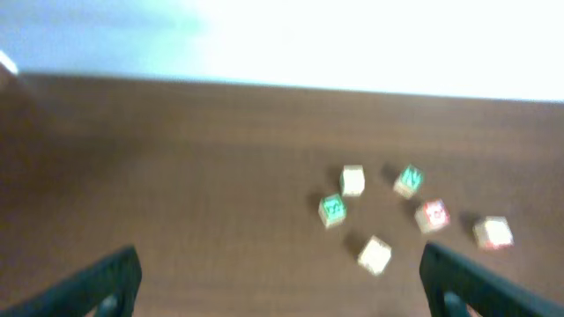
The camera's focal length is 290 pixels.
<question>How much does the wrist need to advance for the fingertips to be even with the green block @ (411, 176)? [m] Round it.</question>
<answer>Estimated 0.33 meters.</answer>
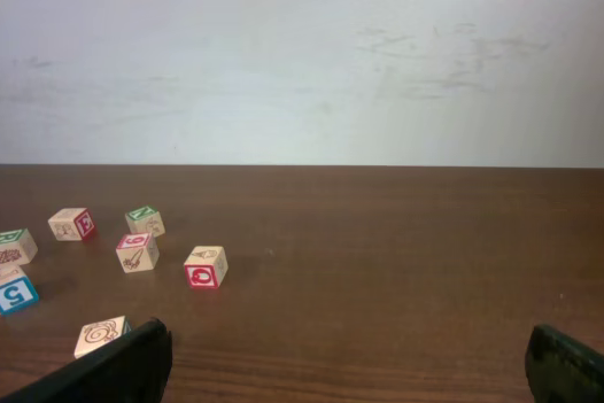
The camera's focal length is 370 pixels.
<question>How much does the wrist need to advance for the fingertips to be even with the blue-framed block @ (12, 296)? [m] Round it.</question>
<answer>Estimated 0.20 meters.</answer>
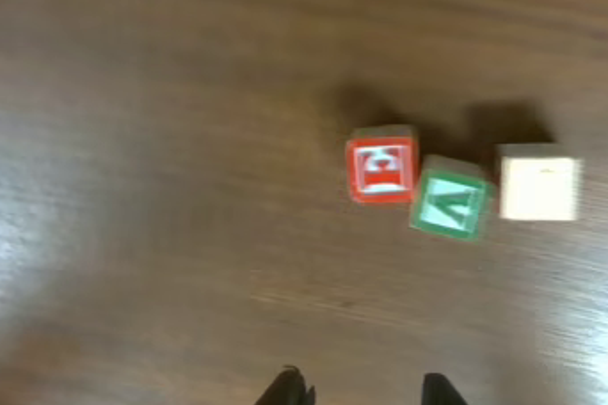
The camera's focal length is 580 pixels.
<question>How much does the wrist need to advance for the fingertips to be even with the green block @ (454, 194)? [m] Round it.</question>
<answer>Estimated 0.17 meters.</answer>
